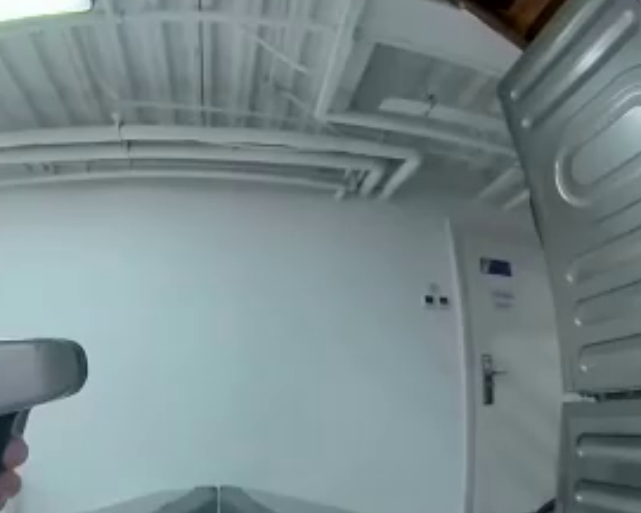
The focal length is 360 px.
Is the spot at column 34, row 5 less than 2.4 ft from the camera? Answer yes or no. no
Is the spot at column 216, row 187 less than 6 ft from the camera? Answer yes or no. no
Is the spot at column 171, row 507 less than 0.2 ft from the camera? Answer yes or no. no
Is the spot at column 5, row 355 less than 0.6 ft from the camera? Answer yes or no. yes
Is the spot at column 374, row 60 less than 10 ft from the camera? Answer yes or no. yes
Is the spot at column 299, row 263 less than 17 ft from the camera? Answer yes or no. yes
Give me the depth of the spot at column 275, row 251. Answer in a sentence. The spot at column 275, row 251 sits about 7.1 ft away.
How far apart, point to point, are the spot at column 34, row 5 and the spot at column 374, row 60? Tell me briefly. 5.2 ft
